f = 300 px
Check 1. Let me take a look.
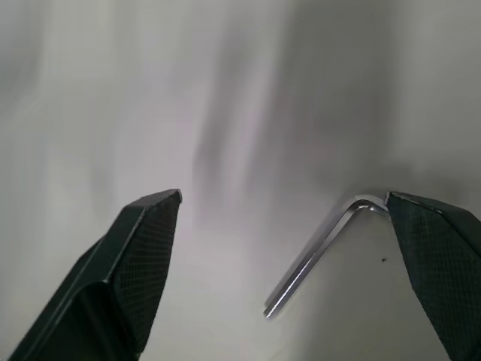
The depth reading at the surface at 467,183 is 9.9 centimeters.
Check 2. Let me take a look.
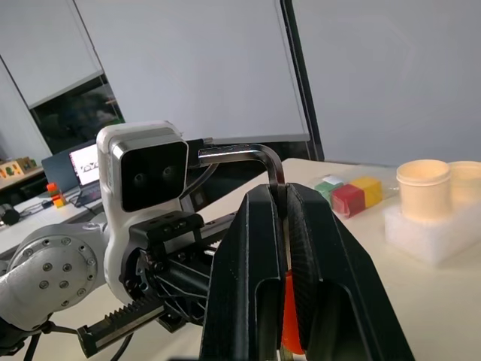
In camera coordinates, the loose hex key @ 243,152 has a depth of 10.7 centimeters.
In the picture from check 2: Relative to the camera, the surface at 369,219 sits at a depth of 47.4 centimeters.
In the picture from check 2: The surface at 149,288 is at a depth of 15.4 centimeters.
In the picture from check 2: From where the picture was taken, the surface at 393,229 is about 39.7 centimeters away.
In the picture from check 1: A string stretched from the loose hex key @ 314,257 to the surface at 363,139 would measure 5.0 centimeters.
